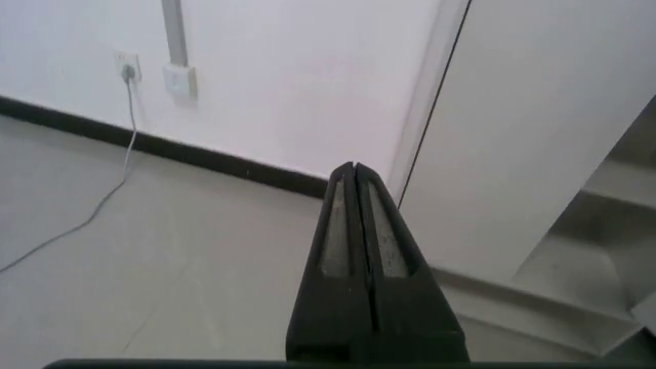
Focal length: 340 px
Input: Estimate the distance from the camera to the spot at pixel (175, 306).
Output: 473 mm
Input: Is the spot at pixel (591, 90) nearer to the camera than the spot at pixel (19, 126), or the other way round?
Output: the spot at pixel (591, 90)
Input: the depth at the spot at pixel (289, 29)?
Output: 502 mm
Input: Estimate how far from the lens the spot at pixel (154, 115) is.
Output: 638 mm
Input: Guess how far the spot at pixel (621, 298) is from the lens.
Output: 444 mm
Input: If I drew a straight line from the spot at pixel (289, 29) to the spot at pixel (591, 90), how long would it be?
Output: 394 mm
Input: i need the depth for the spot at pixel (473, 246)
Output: 422 mm
